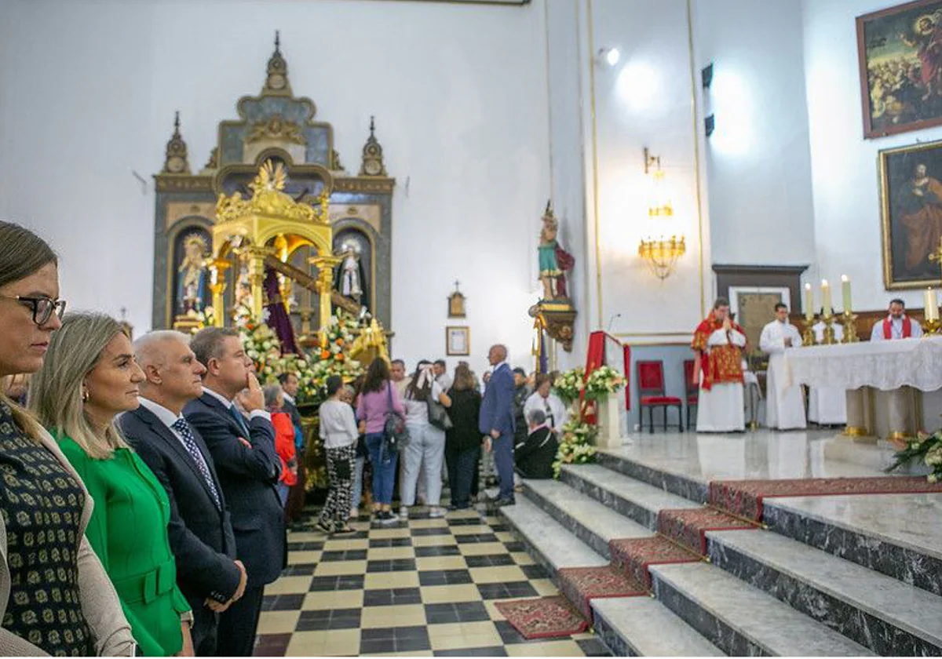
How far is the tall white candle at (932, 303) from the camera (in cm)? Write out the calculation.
Endpoints: (932, 288), (933, 319)
Actual span ≈ 25.6 cm
Apparent span = √((933 - 932)² + (319 - 288)²) = 31 px
Focal length ≈ 680 px
Depth = focal length · actual span / apparent span = 680 · 25.6 / 31 = 561.5 cm
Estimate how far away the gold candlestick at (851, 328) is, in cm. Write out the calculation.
Endpoints: (848, 311), (850, 342)
Actual span ≈ 29.0 cm
Apparent span = √((850 - 848)² + (342 - 311)²) = 31 px
Depth = focal length · actual span / apparent span = 680 · 29.0 / 31 = 636.1 cm
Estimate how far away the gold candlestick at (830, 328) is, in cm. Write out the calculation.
Endpoints: (829, 313), (834, 343)
Actual span ≈ 29.5 cm
Apparent span = √((834 - 829)² + (343 - 313)²) = 30 px
Depth = focal length · actual span / apparent span = 680 · 29.5 / 30 = 668.7 cm
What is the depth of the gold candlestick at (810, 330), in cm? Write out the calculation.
Endpoints: (809, 318), (811, 345)
Actual span ≈ 26.9 cm
Apparent span = √((811 - 809)² + (345 - 318)²) = 27 px
Depth = focal length · actual span / apparent span = 680 · 26.9 / 27 = 677.5 cm
